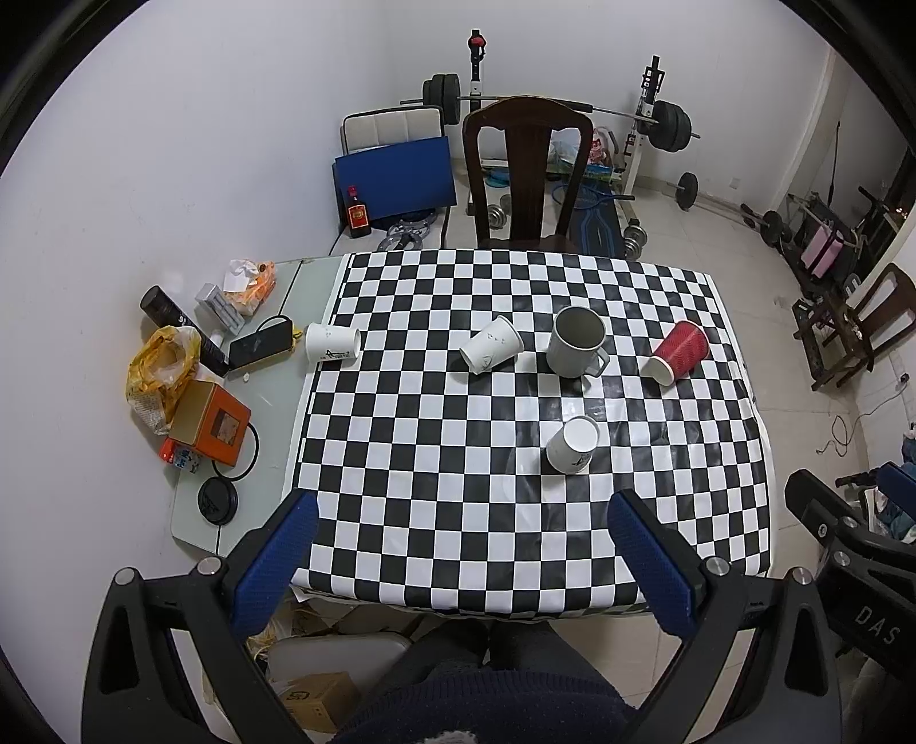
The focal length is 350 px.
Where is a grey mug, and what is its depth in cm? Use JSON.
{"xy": [573, 349], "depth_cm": 47.7}
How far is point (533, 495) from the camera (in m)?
0.48
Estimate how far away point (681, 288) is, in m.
0.64
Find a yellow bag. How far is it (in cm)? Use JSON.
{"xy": [164, 368], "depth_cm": 41.5}
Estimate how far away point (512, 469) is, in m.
0.50
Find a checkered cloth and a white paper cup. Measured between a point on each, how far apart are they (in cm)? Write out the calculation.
Checkered cloth: pixel (446, 510), depth ≈ 47.4 cm
White paper cup: pixel (497, 342), depth ≈ 52.7 cm
Difference in the image plane ≈ 25.2 cm
Depth difference = 52.7 - 47.4 = 5.3 cm
Distance = √(difference in the image plane² + depth difference²) = √(25.2² + 5.3²) = 25.8 cm
